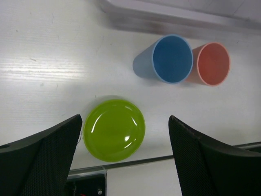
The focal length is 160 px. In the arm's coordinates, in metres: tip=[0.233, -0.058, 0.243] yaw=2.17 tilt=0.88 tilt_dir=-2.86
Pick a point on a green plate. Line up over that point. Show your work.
Green plate: pixel (114, 130)
Where the gripper would land: (92, 100)
Gap right in the image ≈ 0.050 m
Gap up in the image ≈ -0.070 m
Image right, in the arm's axes = (cos(yaw), sin(yaw)) = (cos(2.17), sin(2.17)) = (-0.564, 0.826)
Image up, in the arm's axes = (-sin(yaw), cos(yaw)) = (-0.826, -0.564)
Move = gap right × image right + gap up × image up = 0.050 × (-0.564, 0.826) + (-0.070) × (-0.826, -0.564) = (0.030, 0.081) m
New position = tip + move = (0.233, -0.058) + (0.030, 0.081) = (0.263, 0.023) m
Length of the move = √(0.030² + 0.081²) = 0.086 m
Lined up before moving (within 0.02 m)? 0.086 ≥ 0.02, so no
